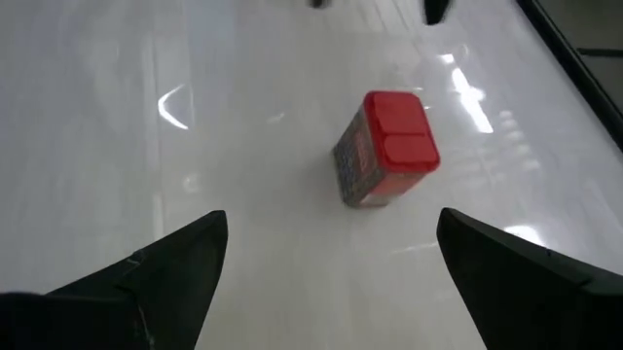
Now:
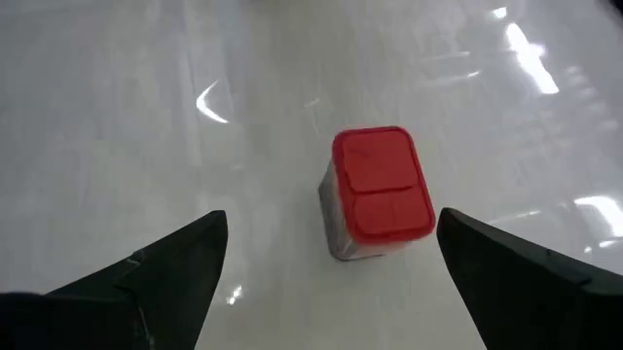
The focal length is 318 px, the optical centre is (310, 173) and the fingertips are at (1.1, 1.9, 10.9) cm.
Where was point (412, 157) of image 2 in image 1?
[422, 115]
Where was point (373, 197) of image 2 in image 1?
[397, 137]
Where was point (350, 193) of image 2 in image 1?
[380, 134]
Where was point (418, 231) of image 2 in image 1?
[429, 165]
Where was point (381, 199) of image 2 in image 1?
[402, 139]
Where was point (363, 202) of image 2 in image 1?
[390, 140]
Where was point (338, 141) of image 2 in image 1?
[369, 97]
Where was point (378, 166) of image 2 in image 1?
[399, 117]
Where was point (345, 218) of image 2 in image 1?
[375, 152]
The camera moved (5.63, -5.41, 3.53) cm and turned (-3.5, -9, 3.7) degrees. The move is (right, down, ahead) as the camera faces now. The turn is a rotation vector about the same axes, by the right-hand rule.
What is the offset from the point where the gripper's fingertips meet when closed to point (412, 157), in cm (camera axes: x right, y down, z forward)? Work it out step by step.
Match in image 1: (422, 115)
Lens distortion: small
Without the rotation = (422, 115) rotated by (3.5, 9, -3.7) degrees = (479, 80)
Shift in y = 80 - 157 = -77 px
Pixels from centre = 80 - 173 = -93 px
Depth = (focal length × move down - pixels from centre × move ahead) / shift = (318 × (-5.41) - (-93) × 3.53) / (-77) = (-1720.38 - (-328.29)) / (-77) = -1392.09 / (-77) = 18.1 cm
Right of the camera = (x - centre x) × depth / focal length = (412 - 310) × 18.1 / 318 = 5.8 cm
Down from the camera = (y - centre y) × depth / focal length = (157 - 173) × 18.1 / 318 = -0.9 cm
From the fingertips = (right, down, depth) - fingertips = (5.8, -0.9, 18.1) - (1.1, 1.9, 10.9) = (4.7, -2.8, 7.2) cm
Between the fingers? no
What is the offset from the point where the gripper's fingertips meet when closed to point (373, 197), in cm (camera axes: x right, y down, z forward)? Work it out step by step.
Match in image 1: (397, 137)
Lens distortion: small
Without the rotation = (397, 137) rotated by (3.5, 9, -3.7) degrees = (451, 107)
Shift in y = 107 - 197 = -90 px
Pixels from centre = 107 - 173 = -66 px
Depth = (focal length × move down - pixels from centre × move ahead) / shift = (318 × (-5.41) - (-66) × 3.53) / (-90) = (-1720.38 - (-232.98)) / (-90) = -1487.4 / (-90) = 16.5 cm
Right of the camera = (x - centre x) × depth / focal length = (373 - 310) × 16.5 / 318 = 3.3 cm
Down from the camera = (y - centre y) × depth / focal length = (197 - 173) × 16.5 / 318 = 1.2 cm
From the fingertips = (right, down, depth) - fingertips = (3.3, 1.2, 16.5) - (1.1, 1.9, 10.9) = (2.2, -0.7, 5.6) cm
Between the fingers? no
